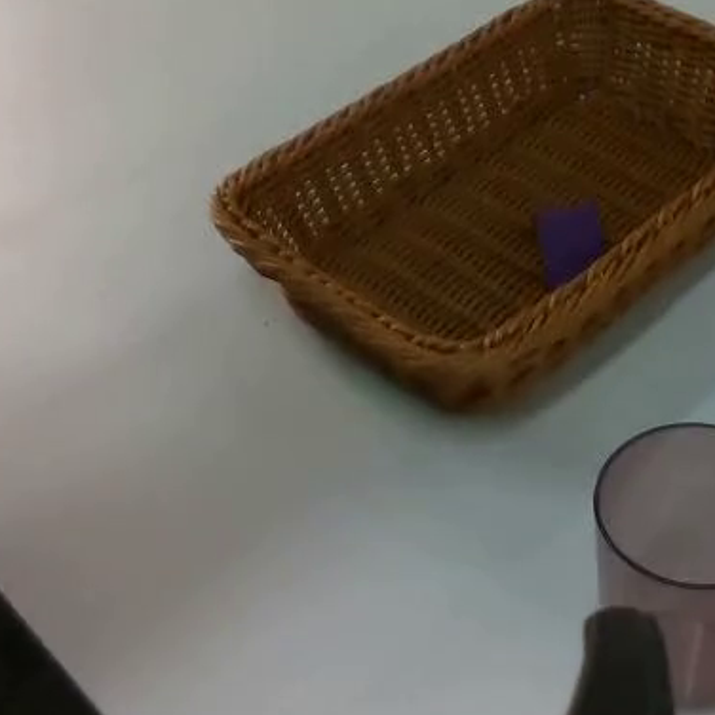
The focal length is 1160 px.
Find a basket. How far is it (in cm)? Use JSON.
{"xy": [594, 94], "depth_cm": 72.1}
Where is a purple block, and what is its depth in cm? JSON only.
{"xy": [569, 231], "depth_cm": 58.7}
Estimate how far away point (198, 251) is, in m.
0.637
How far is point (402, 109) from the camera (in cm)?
63.8
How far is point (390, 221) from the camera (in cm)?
64.1
